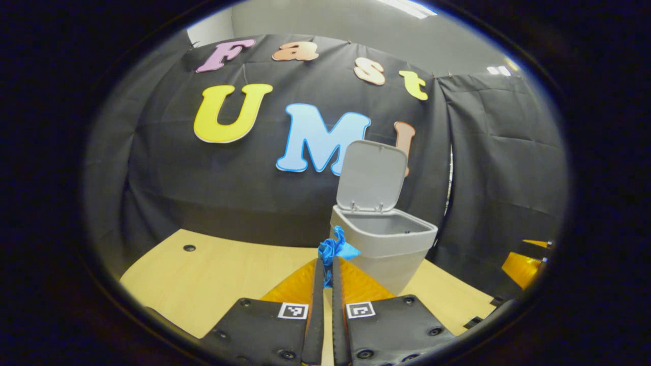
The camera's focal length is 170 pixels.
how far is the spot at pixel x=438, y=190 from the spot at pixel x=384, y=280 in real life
85.0 cm
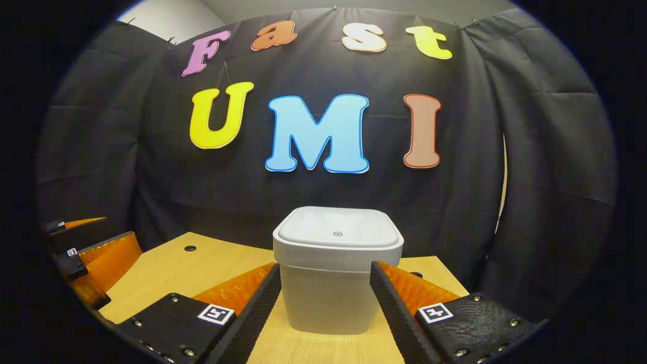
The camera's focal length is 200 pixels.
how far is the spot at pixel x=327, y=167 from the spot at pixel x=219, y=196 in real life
45.4 cm
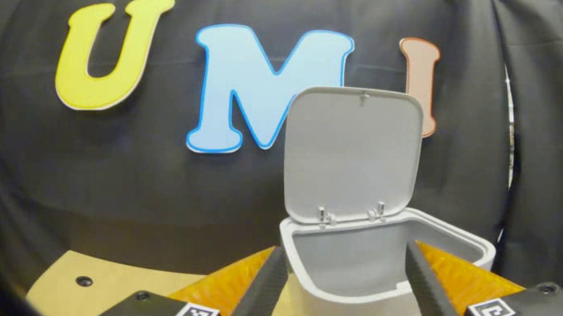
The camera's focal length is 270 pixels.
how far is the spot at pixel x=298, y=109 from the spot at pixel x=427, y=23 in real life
71.8 cm
